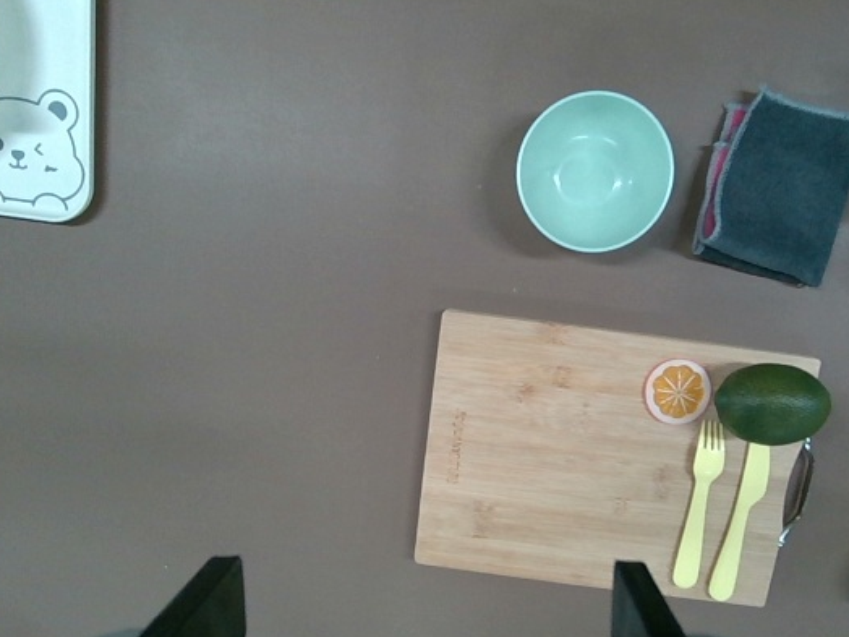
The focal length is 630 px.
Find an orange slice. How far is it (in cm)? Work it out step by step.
Position in the image: (678, 389)
Edge pixels: (644, 391), (710, 391)
Apparent size = 710 - 644 = 66 px
Physical size ~ 5.7 cm
Distance = focal length * physical size / apparent size = 630 * 5.7 / 66 = 54.4 cm
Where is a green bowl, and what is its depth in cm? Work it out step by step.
Position in the image: (595, 154)
Edge pixels: (595, 91), (595, 252)
Apparent size = 252 - 91 = 161 px
Physical size ~ 12.1 cm
Distance = focal length * physical size / apparent size = 630 * 12.1 / 161 = 47.3 cm
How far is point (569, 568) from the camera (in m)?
0.578
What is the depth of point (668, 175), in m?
0.476
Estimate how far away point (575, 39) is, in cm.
51.3
